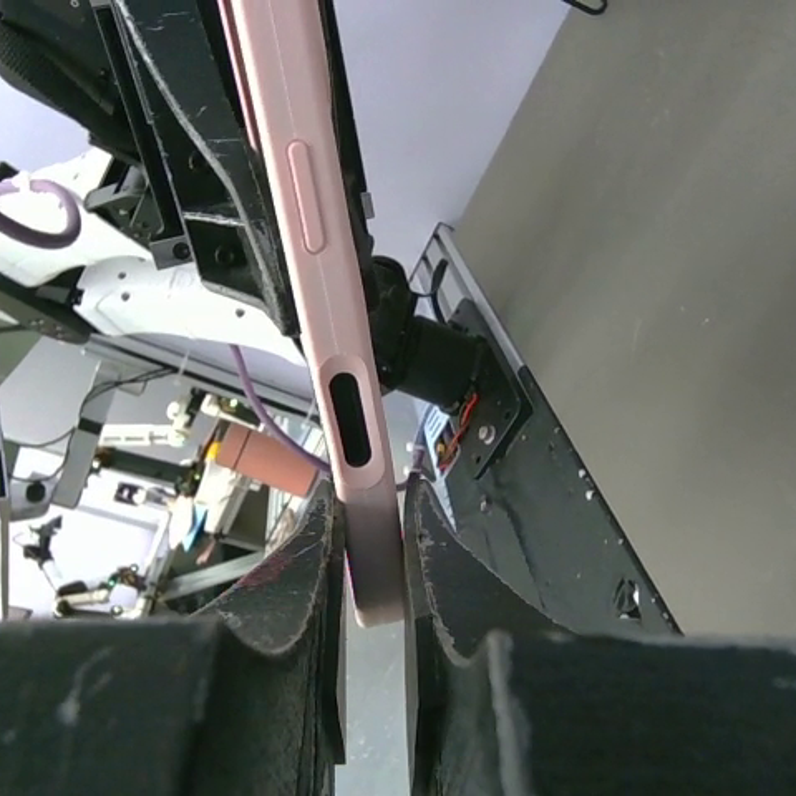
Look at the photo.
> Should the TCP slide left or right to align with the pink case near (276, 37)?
left
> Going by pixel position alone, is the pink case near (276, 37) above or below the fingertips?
above
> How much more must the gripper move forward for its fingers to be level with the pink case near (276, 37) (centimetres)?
2.2
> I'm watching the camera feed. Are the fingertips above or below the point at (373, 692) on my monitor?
above
